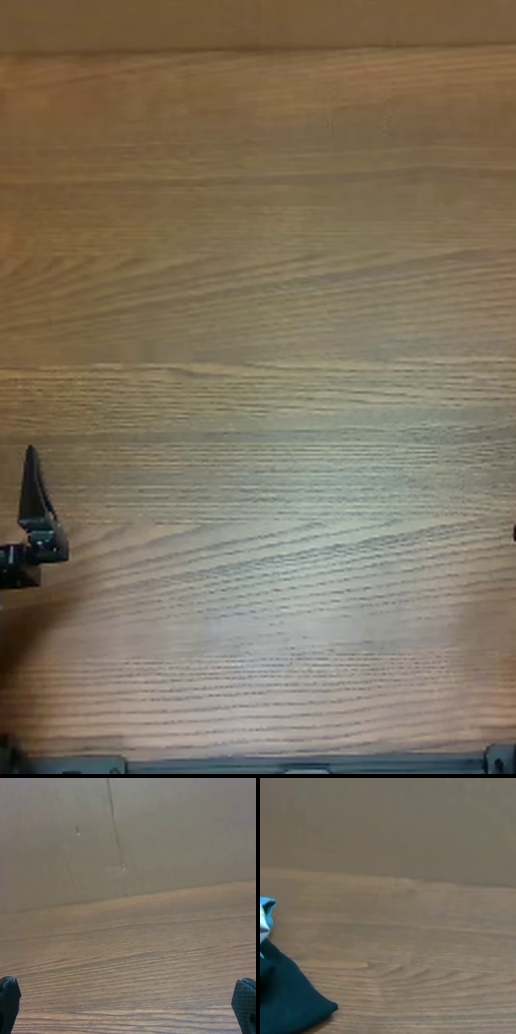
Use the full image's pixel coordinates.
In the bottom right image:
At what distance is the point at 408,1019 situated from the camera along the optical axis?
0.326 meters

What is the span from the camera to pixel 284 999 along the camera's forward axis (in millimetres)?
313

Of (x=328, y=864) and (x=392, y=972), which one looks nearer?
(x=392, y=972)

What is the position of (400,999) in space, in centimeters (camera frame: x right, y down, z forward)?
(1.3, 9.3, 35.1)

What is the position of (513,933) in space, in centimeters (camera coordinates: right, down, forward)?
(17.0, 3.8, 46.4)

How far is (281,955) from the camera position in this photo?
0.355 m

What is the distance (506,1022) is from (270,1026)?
207mm

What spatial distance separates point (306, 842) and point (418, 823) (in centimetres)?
19.1

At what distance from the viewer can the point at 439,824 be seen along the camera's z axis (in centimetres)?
57.7

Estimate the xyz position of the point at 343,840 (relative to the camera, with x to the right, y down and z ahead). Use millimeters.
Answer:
(-71, -107, 616)

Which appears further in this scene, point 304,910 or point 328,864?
point 328,864

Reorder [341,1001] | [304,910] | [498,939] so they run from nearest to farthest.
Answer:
[341,1001], [498,939], [304,910]

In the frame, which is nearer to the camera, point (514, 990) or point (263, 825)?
point (514, 990)

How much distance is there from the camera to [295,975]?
1.126 feet

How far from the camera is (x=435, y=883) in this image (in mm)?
606

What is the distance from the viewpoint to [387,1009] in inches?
13.33

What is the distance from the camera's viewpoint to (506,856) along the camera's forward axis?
58.0cm

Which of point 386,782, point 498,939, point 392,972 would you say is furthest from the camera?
point 386,782

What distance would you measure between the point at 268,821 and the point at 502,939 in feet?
1.391

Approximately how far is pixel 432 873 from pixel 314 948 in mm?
266

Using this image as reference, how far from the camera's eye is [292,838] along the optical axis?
0.629 meters

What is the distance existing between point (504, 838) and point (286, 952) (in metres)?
0.375

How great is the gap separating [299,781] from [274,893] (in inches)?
7.00
